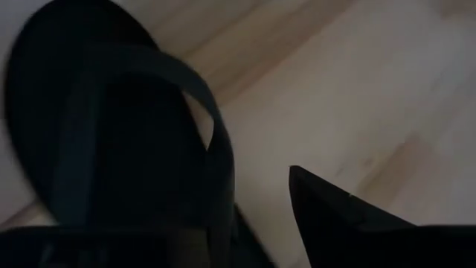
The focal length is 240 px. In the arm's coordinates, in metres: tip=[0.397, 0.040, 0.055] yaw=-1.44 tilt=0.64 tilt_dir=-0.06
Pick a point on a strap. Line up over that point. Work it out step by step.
Strap: at (71, 190)
Where the gripper would land: (242, 187)
Gap right in the picture: about -0.103 m
Gap up in the picture: about -0.004 m
Picture right, in the arm's axes = (cos(yaw), sin(yaw)) = (cos(-1.44), sin(-1.44)) = (0.130, -0.991)
Picture up, in the arm's axes = (-sin(yaw), cos(yaw)) = (0.991, 0.130)
Move = gap right * picture right + gap up * picture up = -0.103 * (0.130, -0.991) + (-0.004) * (0.991, 0.130) = (-0.017, 0.102) m
New position = tip + move = (0.397, 0.040) + (-0.017, 0.102) = (0.380, 0.142) m
Distance to move = sqrt((-0.017)^2 + 0.102^2) = 0.103 m
Already lined up (within 0.02 m)? 0.103 >= 0.02, so no
